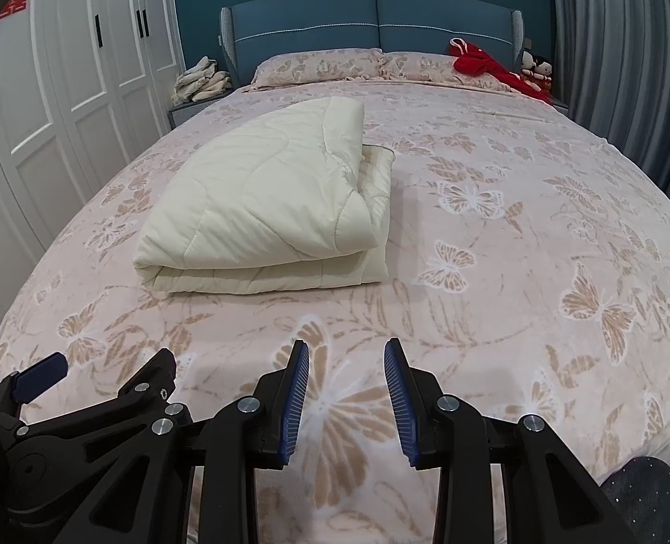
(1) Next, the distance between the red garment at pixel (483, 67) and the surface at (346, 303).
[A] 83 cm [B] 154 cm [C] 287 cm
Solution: B
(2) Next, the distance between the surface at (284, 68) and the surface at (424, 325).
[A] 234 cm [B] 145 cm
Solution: B
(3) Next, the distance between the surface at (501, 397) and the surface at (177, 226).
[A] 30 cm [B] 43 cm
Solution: A
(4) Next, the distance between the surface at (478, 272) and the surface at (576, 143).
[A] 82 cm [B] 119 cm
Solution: A
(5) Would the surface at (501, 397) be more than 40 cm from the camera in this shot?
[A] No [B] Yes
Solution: A
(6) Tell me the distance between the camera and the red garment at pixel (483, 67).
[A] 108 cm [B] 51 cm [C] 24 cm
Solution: A
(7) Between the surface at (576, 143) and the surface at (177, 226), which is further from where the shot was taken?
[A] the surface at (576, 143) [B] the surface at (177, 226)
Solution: A
